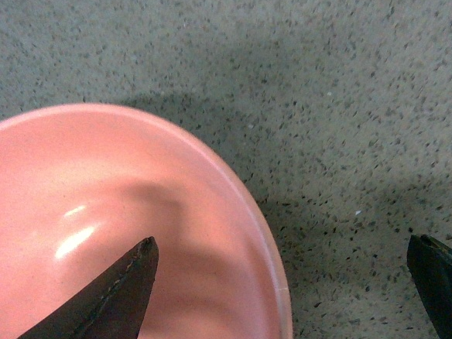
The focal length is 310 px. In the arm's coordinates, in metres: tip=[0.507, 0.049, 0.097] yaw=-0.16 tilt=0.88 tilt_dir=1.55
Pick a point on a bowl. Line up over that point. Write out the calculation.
Bowl: at (109, 210)
Spot straight below the gripper: (272, 243)
Error right in the picture ≈ -0.077 m
Error up in the picture ≈ 0.018 m
Picture right, in the arm's axes = (cos(yaw), sin(yaw)) = (cos(-0.16), sin(-0.16)) = (0.987, -0.159)
Picture up, in the arm's axes = (-sin(yaw), cos(yaw)) = (0.159, 0.987)
Move = error right × picture right + error up × picture up = -0.077 × (0.987, -0.159) + 0.018 × (0.159, 0.987) = (-0.073, 0.030) m
New position = tip + move = (0.507, 0.049) + (-0.073, 0.030) = (0.434, 0.079) m
Length of the move = √((-0.073)² + 0.030²) = 0.079 m
Already lined up (within 0.02 m)? 0.079 ≥ 0.02, so no
